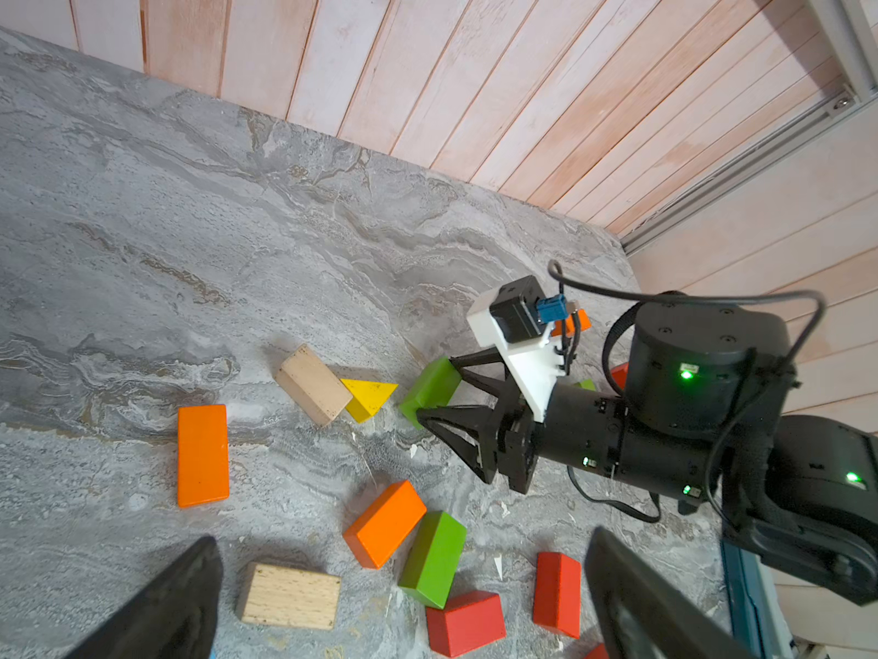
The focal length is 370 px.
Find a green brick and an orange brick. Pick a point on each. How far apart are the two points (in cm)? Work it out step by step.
Green brick: pixel (429, 573), depth ≈ 28.4 cm
Orange brick: pixel (385, 525), depth ≈ 28.0 cm
Offset across the image ≈ 4.9 cm
Depth offset = 28.4 − 28.0 = 0.4 cm
Straight-line distance = √(offset across the image² + depth offset²) = √(4.9² + 0.4²) = 4.9 cm
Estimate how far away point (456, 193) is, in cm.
54.4
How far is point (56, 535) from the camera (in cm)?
21.3
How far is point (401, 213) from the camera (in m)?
0.47
